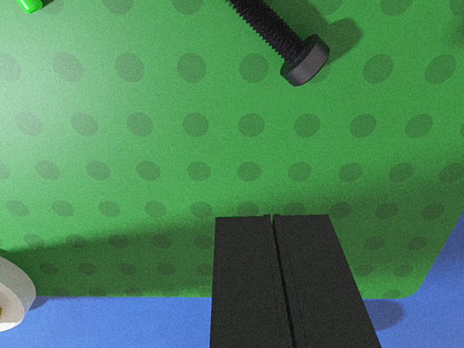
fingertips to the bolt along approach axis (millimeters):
80
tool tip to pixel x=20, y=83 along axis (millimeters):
98
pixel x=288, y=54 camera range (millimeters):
134
